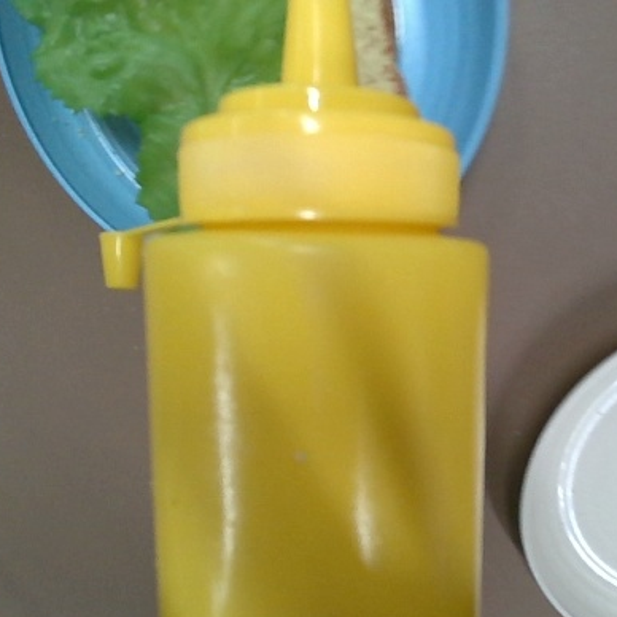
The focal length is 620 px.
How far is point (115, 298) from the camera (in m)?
0.303
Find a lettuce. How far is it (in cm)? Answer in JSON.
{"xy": [147, 65], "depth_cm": 22.1}
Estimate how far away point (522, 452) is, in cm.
31.6
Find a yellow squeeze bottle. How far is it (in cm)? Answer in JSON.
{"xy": [312, 479], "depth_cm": 7.6}
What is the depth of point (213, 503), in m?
0.078
